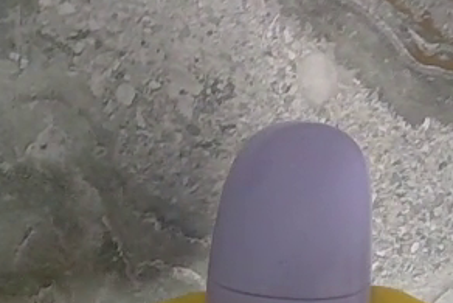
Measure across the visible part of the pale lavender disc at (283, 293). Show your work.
Physical size ~ 1.8 cm
Edge pixels: (207, 289), (368, 298)
Size in pixels = sqrt((368 - 207)**2 + (298 - 289)**2) = 161 px
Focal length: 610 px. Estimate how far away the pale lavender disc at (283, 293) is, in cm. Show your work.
Depth = focal length * physical size / size in pixels = 610 * 1.8 / 161 = 6.8 cm
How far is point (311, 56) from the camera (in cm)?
14.9
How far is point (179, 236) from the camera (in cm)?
12.6
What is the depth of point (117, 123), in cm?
12.0
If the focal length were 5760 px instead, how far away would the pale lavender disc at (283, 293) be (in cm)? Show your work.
Depth = focal length * physical size / size in pixels = 5760 * 1.8 / 161 = 64.4 cm
